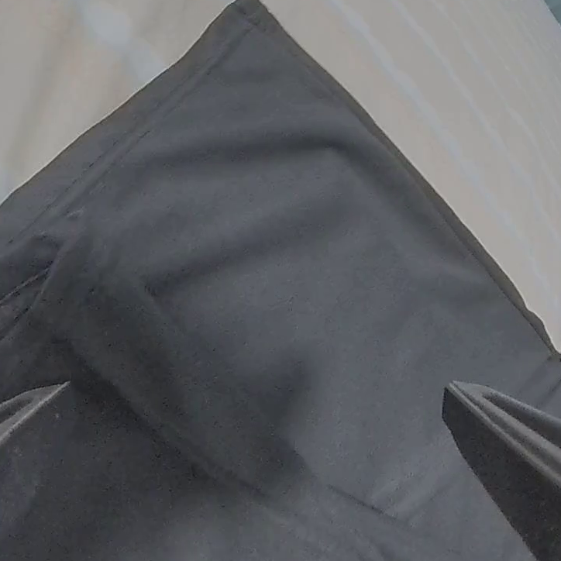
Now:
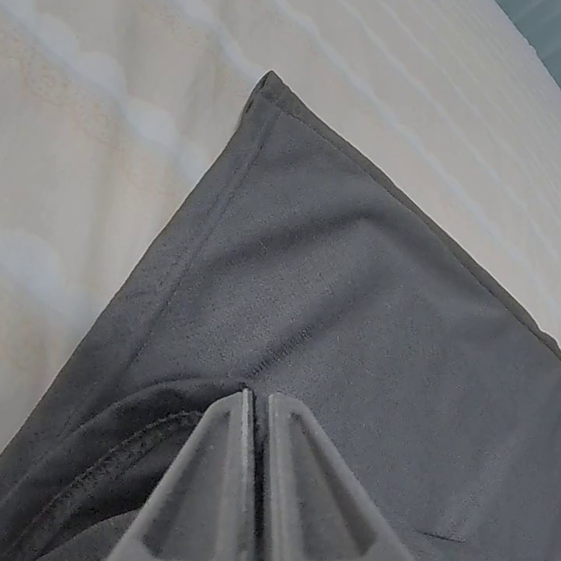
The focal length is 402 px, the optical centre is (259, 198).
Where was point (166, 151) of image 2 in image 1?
[119, 49]
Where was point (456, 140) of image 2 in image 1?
[458, 98]
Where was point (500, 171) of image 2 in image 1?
[506, 140]
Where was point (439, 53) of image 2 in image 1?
[454, 13]
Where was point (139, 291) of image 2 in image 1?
[61, 177]
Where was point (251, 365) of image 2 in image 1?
[172, 272]
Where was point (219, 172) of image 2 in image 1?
[172, 76]
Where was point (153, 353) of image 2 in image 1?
[64, 240]
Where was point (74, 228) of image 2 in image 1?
[8, 109]
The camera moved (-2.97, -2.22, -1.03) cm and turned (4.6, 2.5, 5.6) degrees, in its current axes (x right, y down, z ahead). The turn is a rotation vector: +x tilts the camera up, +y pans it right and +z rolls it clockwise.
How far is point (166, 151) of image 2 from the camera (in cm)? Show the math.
Match in image 1: (119, 49)
Lens distortion: too large to triangulate
Depth by eye ≈ 16.3 cm
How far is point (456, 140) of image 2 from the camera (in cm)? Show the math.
Match in image 1: (458, 98)
Lens distortion: too large to triangulate
Depth by eye ≈ 33.2 cm
